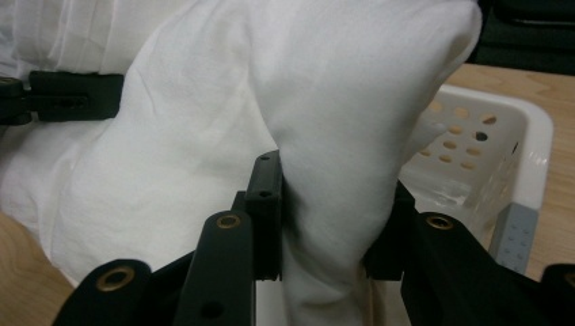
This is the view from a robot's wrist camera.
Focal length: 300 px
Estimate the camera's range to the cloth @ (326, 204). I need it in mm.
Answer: It's roughly 80 mm from the lens.
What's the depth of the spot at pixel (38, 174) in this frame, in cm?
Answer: 15.3 cm.
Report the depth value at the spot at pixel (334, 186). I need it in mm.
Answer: Close to 77 mm.
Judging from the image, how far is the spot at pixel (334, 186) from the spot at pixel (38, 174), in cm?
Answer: The distance is about 16.1 cm.
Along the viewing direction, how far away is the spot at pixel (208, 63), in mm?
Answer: I'd say 128 mm.
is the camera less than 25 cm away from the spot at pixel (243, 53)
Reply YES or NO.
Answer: YES.
